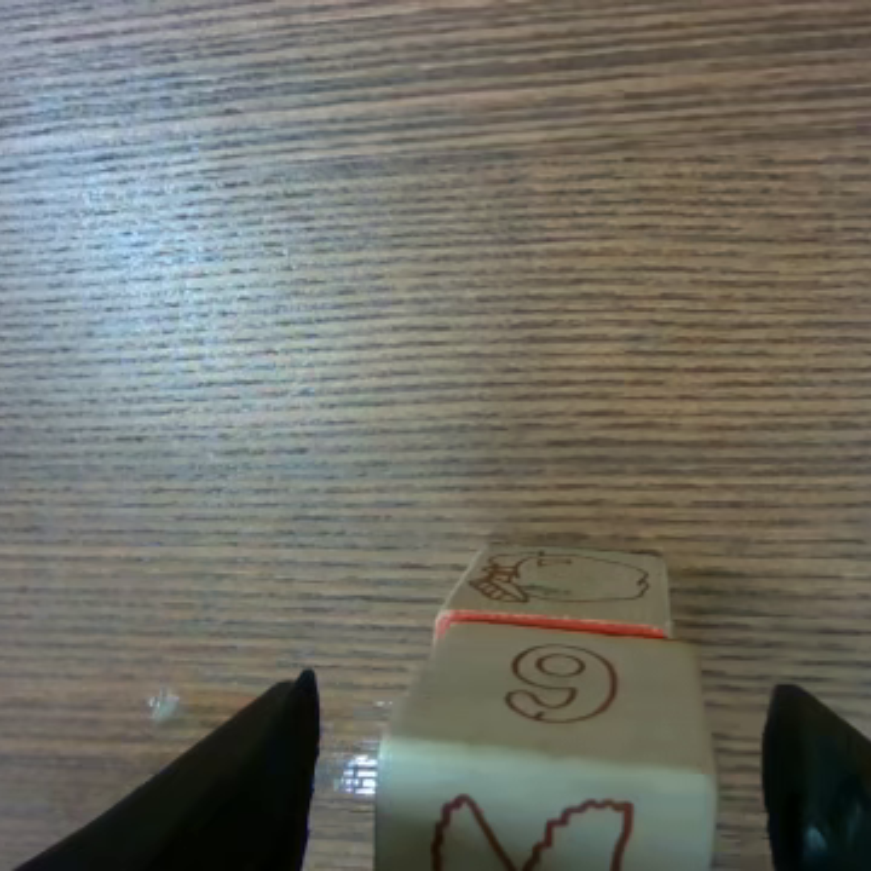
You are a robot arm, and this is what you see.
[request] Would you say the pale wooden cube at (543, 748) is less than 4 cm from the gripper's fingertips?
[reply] Yes.
